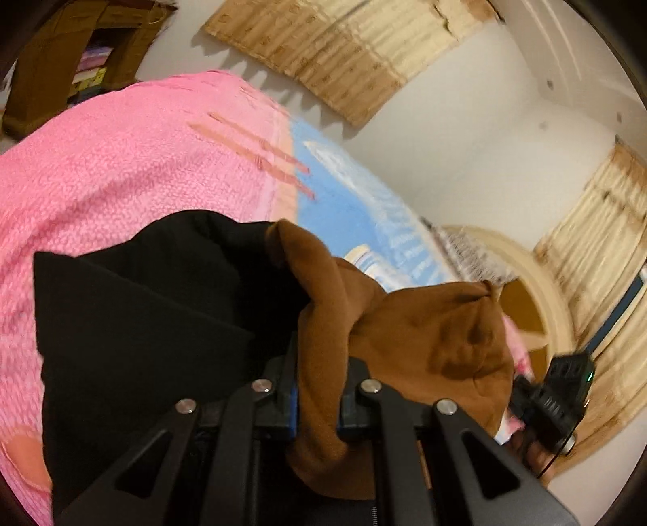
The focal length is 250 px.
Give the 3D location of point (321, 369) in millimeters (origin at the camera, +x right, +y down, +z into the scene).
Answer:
(2, 33, 80)

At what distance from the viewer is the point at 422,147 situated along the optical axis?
1.67 meters

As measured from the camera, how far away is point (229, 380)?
0.11 meters

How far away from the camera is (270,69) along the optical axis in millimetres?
1197

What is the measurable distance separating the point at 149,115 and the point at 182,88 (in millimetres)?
210

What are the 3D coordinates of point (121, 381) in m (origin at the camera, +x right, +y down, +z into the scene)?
(-0.082, 0.046, 0.072)

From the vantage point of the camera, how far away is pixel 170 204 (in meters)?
0.20

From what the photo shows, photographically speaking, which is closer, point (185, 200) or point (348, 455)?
point (348, 455)

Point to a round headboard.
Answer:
(538, 291)

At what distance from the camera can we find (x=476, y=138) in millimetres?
1548

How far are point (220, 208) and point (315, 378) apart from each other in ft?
0.71

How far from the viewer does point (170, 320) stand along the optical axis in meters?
0.10

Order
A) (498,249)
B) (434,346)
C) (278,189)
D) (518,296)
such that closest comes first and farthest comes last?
(434,346), (278,189), (518,296), (498,249)

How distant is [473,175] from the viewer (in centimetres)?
160.1

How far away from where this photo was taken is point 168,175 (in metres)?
0.21

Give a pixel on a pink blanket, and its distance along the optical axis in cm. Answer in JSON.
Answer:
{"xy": [121, 170], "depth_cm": 15.9}

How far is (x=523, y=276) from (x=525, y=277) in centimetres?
2.0

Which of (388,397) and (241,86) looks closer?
(388,397)

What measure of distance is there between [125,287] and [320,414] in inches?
3.80
